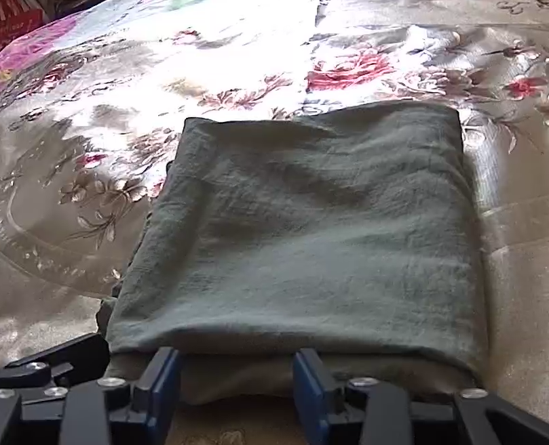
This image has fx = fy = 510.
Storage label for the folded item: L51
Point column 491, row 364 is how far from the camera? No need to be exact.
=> 8 inches.
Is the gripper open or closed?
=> The gripper is open, with a gap between its fingers.
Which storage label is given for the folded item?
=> The label given is L51.
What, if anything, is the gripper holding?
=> The gripper doesn't appear to be holding anything between its fingers.
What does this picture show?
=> A folded grey-green cloth item lies on a shiny floral-patterned covering, with black robotic gripper parts along the bottom edge.
